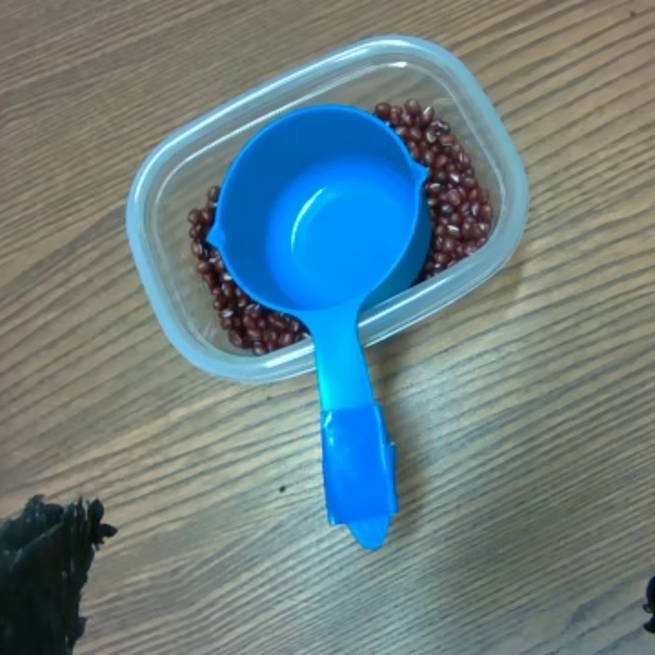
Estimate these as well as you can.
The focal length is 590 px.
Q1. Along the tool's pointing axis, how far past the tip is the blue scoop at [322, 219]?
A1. 20.3 cm

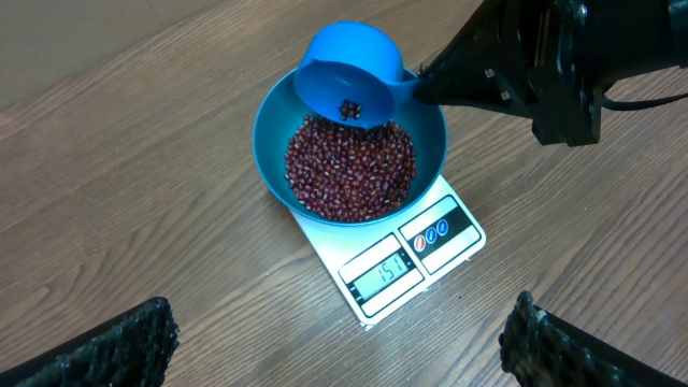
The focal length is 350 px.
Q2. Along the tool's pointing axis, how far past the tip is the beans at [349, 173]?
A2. 23.9 cm

